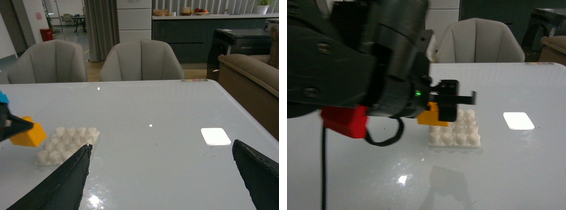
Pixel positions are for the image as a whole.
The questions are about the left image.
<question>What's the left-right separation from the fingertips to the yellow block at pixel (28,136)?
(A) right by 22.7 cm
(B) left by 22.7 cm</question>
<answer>B</answer>
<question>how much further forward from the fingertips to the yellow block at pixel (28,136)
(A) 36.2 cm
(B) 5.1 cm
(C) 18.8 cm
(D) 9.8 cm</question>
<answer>C</answer>
